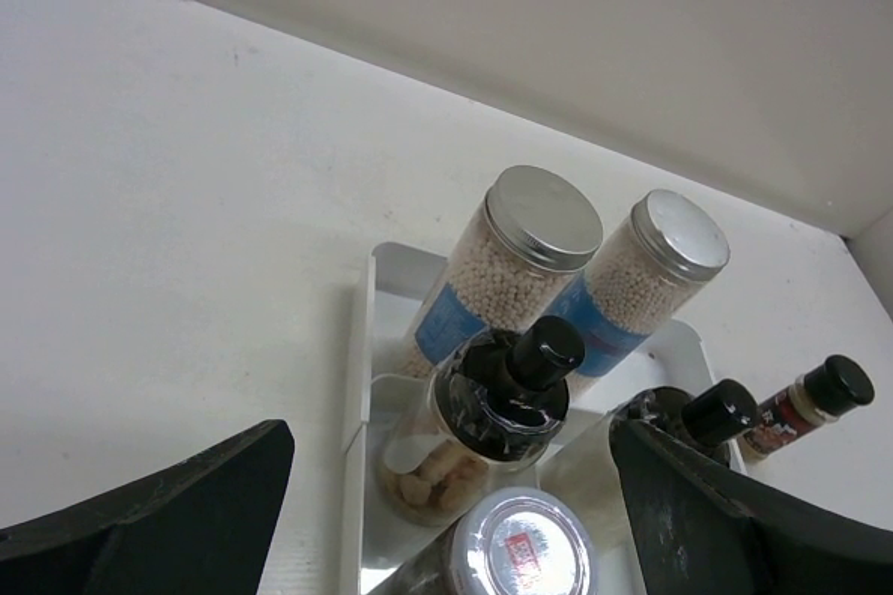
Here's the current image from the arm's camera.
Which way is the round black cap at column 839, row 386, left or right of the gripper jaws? right
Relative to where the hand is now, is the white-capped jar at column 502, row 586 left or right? right
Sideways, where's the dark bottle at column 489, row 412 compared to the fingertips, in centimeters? right 1.3 centimeters
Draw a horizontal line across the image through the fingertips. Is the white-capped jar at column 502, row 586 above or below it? below
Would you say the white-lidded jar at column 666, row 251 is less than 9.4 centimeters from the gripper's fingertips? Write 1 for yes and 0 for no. 0
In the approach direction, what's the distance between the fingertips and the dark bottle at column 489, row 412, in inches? about 2.3 inches
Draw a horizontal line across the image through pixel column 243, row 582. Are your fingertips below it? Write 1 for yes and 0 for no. 0
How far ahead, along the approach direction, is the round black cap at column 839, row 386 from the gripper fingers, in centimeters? about 16.0 centimeters
